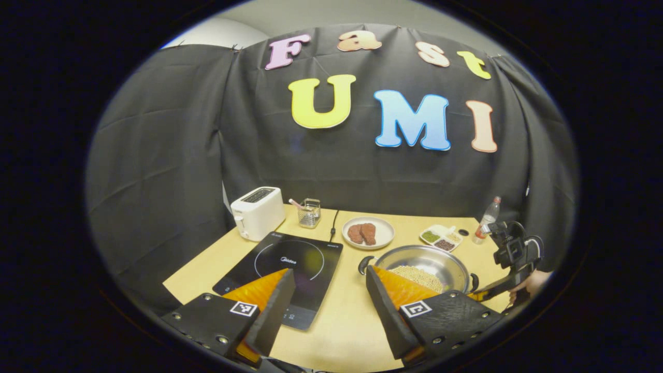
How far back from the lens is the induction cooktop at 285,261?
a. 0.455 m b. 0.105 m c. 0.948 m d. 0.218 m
a.
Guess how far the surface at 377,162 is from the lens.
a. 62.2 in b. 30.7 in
b.
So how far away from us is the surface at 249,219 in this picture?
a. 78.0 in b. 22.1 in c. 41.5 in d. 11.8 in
b.
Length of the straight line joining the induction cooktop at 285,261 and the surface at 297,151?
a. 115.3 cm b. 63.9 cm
b.
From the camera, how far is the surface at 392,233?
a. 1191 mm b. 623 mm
b.
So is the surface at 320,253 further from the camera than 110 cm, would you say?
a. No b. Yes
a.
